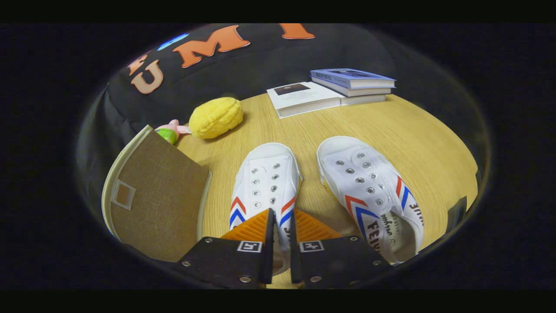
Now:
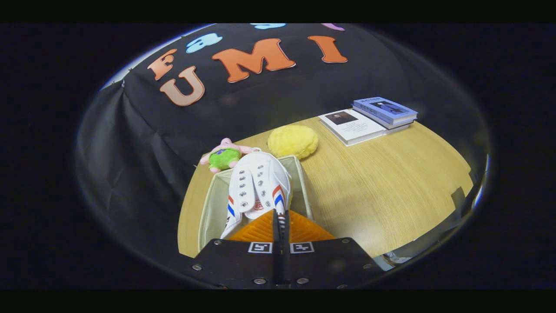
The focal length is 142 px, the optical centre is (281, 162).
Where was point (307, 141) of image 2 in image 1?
[217, 113]
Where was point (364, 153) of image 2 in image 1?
[299, 126]
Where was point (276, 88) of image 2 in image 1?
[227, 66]
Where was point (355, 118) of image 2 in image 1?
[307, 88]
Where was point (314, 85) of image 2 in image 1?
[270, 59]
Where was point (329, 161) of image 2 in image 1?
[247, 137]
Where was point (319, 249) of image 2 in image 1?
on the gripper
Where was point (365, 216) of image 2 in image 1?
hidden
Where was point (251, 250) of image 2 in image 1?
on the gripper
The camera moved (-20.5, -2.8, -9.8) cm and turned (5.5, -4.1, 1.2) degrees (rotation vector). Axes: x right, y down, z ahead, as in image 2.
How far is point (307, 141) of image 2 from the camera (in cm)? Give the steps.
Same point in image 1: (217, 113)
Lens distortion: too large to triangulate
Depth by eye ≈ 41.4 cm
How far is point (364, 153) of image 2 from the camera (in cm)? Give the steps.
Same point in image 1: (299, 126)
Lens distortion: too large to triangulate
Depth by eye ≈ 40.1 cm
